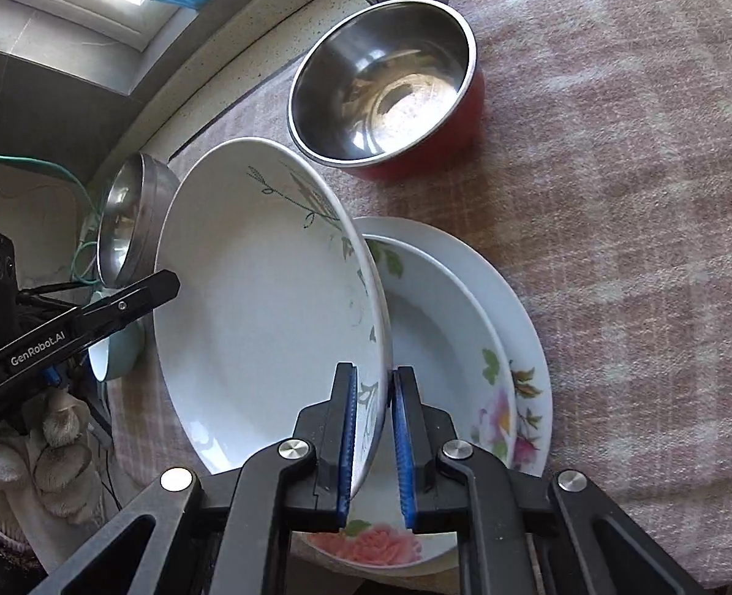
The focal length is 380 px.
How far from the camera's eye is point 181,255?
210mm

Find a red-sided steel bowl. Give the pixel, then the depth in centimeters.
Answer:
(386, 82), 20.5 centimeters

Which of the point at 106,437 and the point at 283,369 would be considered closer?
the point at 283,369

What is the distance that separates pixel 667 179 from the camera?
13.3 centimetres

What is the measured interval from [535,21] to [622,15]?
6.0cm

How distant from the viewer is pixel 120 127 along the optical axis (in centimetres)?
52.6

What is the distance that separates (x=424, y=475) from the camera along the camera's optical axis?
0.073 metres

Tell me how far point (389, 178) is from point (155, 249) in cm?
24.2

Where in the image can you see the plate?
(255,309)

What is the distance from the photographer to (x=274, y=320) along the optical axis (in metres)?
0.183

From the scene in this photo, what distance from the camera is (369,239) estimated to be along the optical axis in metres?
0.182

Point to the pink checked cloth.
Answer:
[672, 200]

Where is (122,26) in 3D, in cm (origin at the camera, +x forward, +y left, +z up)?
(40.6, 41.1, 44.6)

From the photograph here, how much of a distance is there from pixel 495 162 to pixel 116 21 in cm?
65.2

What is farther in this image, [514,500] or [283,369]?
[283,369]

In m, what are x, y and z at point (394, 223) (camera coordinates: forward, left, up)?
(0.188, -0.015, 0.037)

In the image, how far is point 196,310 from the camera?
8.53 inches

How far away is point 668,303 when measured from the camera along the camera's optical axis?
0.439 ft

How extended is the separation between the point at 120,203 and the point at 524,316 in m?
0.425
